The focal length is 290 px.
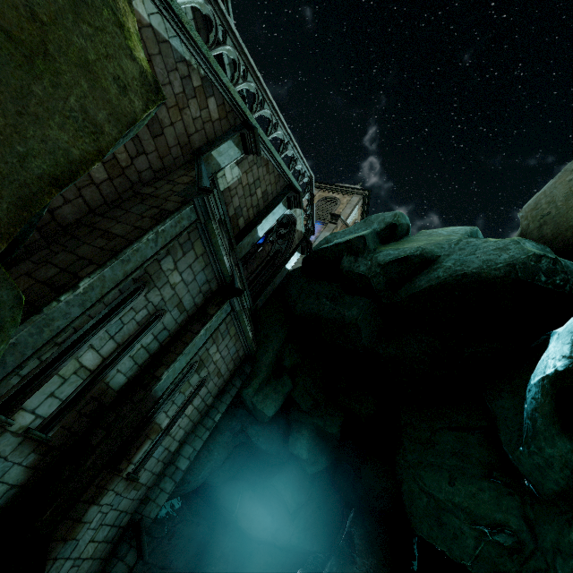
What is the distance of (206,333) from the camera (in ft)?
25.1

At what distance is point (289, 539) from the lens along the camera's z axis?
1321 centimetres

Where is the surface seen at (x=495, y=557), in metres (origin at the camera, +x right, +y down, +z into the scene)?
(4.91, 6.36, 6.73)

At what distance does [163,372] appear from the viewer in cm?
665

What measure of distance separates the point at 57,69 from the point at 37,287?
164 inches

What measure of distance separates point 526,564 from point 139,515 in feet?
31.5

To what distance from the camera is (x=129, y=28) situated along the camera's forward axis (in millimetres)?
1944

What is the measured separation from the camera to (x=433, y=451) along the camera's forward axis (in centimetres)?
920

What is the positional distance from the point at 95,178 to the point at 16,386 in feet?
12.7

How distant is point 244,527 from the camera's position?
44.0 feet

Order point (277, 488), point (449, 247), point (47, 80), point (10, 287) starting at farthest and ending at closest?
1. point (277, 488)
2. point (449, 247)
3. point (10, 287)
4. point (47, 80)

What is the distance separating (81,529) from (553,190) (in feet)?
48.9

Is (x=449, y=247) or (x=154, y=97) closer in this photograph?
(x=154, y=97)

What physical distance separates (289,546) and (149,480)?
30.2ft

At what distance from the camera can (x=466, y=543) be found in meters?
7.29

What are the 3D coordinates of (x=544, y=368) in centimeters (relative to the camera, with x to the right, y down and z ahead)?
(571, 181, 633)

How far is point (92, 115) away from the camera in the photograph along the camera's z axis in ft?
5.06

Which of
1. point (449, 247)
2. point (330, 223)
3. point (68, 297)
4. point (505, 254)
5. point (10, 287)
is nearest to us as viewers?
point (10, 287)

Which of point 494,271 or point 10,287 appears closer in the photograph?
point 10,287

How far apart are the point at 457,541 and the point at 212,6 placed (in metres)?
14.6

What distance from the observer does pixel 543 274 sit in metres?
6.70

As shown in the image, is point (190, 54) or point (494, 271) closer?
point (190, 54)

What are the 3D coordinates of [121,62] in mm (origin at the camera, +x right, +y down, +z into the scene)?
(-1029, -1397, 1784)
